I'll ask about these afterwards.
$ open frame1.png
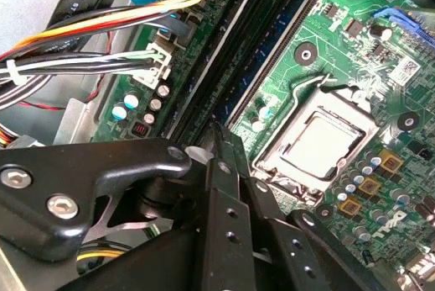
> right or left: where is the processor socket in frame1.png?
right
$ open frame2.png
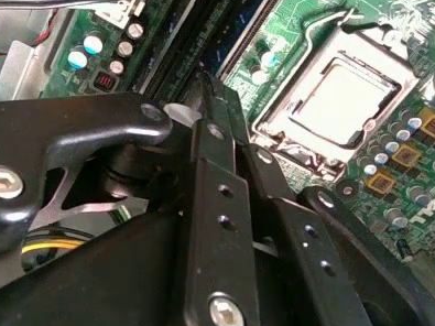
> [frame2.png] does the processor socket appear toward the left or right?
right
